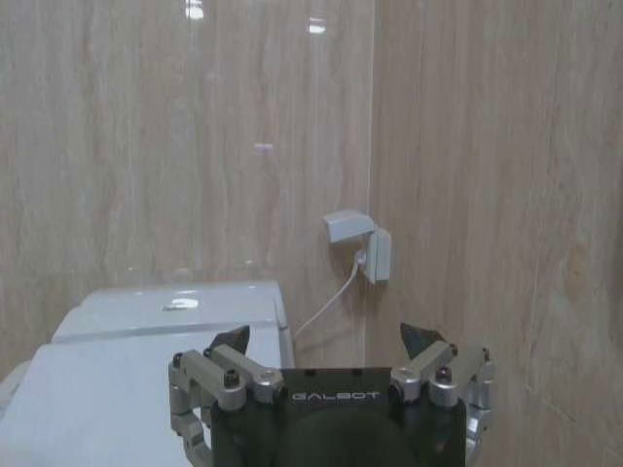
[INFO] depth at point <115, 253> (inches): 30
[INFO] distance from camera to point <213, 210> (inches): 32
[INFO] point <487, 24> distance from lens (inches): 18
[INFO] far object point <421, 380> vs point <395, 341>: point <395, 341>
[INFO] depth margin point <356, 141> over point <250, 315> (inches): 12
